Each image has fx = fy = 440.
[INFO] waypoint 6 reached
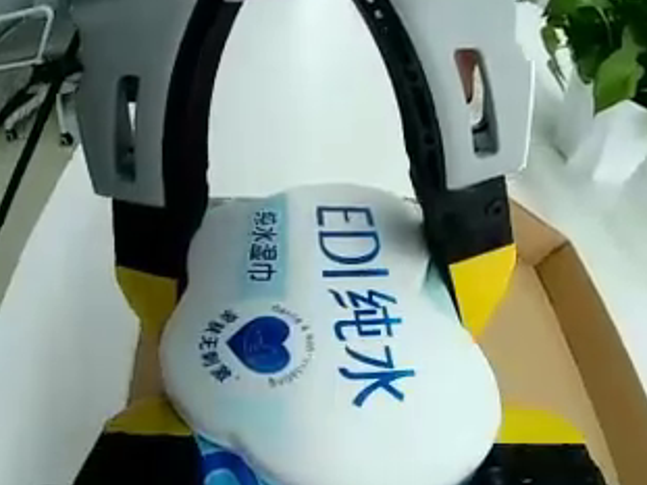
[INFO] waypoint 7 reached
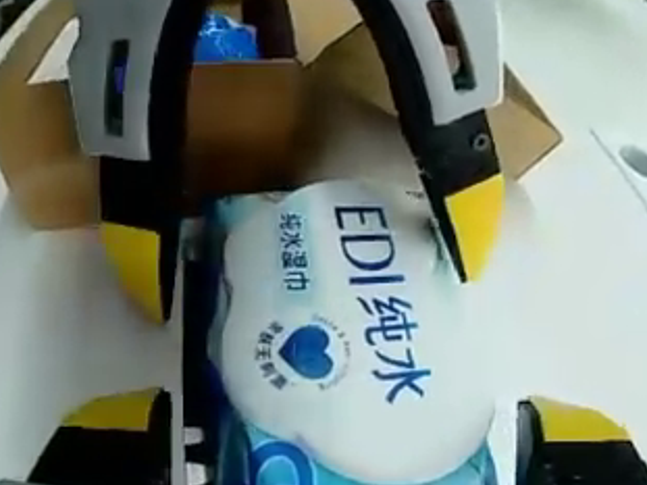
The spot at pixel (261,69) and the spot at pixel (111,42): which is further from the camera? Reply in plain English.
From the camera's viewpoint, the farther of the spot at pixel (261,69) and the spot at pixel (111,42) is the spot at pixel (261,69).

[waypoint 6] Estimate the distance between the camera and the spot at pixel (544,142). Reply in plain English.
The estimated depth of the spot at pixel (544,142) from the camera is 549 millimetres.

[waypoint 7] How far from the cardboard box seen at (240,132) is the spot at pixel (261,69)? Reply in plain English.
The estimated distance from the cardboard box seen at (240,132) to the spot at pixel (261,69) is 33 millimetres.

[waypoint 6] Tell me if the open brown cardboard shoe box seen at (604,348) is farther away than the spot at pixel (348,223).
Yes

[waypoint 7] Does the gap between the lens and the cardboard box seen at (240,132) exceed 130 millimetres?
Yes

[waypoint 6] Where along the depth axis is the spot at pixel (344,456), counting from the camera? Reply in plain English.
The depth at the spot at pixel (344,456) is 73 millimetres.

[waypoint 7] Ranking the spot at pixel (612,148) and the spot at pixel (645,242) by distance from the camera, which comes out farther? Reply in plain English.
Between the spot at pixel (645,242) and the spot at pixel (612,148), the one that lies farther from the camera is the spot at pixel (612,148).

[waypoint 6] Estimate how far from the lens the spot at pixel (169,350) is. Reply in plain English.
The spot at pixel (169,350) appears at a camera distance of 93 millimetres.

